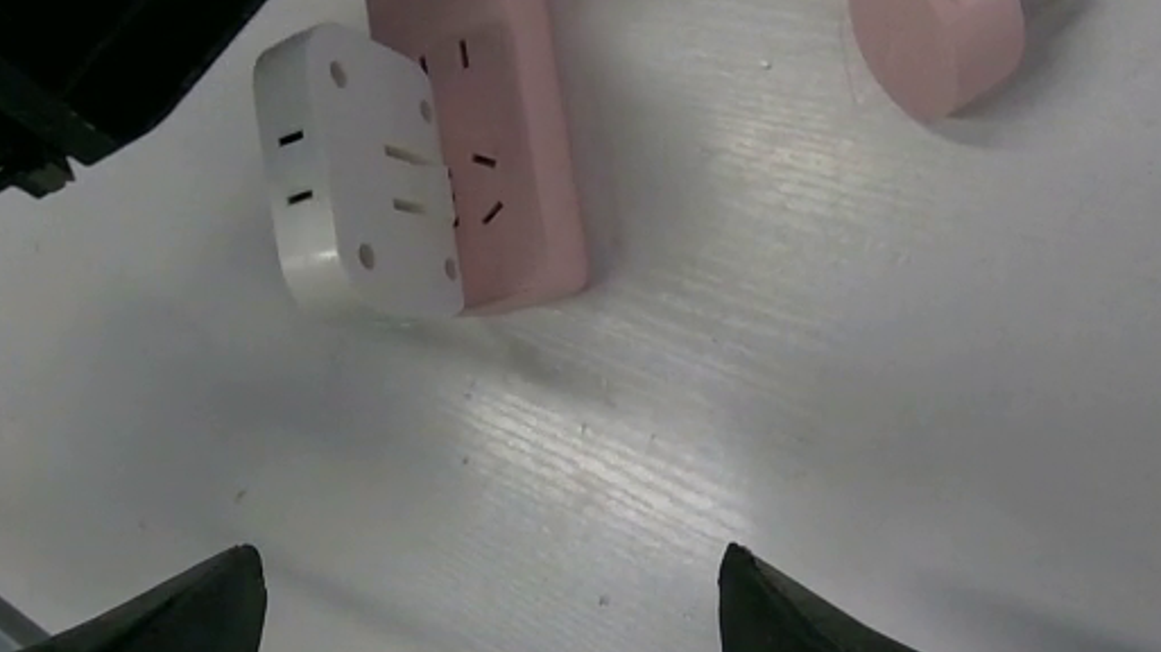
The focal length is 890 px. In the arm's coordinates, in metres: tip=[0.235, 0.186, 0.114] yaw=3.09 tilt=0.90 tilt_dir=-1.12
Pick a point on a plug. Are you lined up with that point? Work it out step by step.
Plug: at (940, 21)
Going straight down, the gripper lands at: (704, 489)
Offset right in the image ≈ 0.057 m
Offset up in the image ≈ 0.099 m
Image right, in the arm's axes = (cos(yaw), sin(yaw)) = (cos(3.09), sin(3.09)) = (-0.999, 0.052)
Image up, in the arm's axes = (-sin(yaw), cos(yaw)) = (-0.052, -0.999)
Move = offset right × image right + offset up × image up = 0.057 × (-0.999, 0.052) + 0.099 × (-0.052, -0.999) = (-0.062, -0.096) m
Target = tip + move = (0.235, 0.186) + (-0.062, -0.096) = (0.173, 0.090) m
Distance to move = √((-0.062)² + (-0.096)²) = 0.114 m
Lined up (within 0.02 m)? 0.114 ≥ 0.02, so no
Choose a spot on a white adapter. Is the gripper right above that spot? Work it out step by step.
White adapter: at (360, 198)
Going straight down, the gripper lands at: (704, 489)
Offset right in the image ≈ -0.054 m
Offset up in the image ≈ 0.069 m
Image right, in the arm's axes = (cos(yaw), sin(yaw)) = (cos(3.09), sin(3.09)) = (-0.999, 0.052)
Image up, in the arm's axes = (-sin(yaw), cos(yaw)) = (-0.052, -0.999)
Move = offset right × image right + offset up × image up = -0.054 × (-0.999, 0.052) + 0.069 × (-0.052, -0.999) = (0.050, -0.072) m
Target = tip + move = (0.235, 0.186) + (0.050, -0.072) = (0.285, 0.114) m
Distance to move = √(0.050² + (-0.072)²) = 0.088 m
Lined up (within 0.02 m)? 0.088 ≥ 0.02, so no
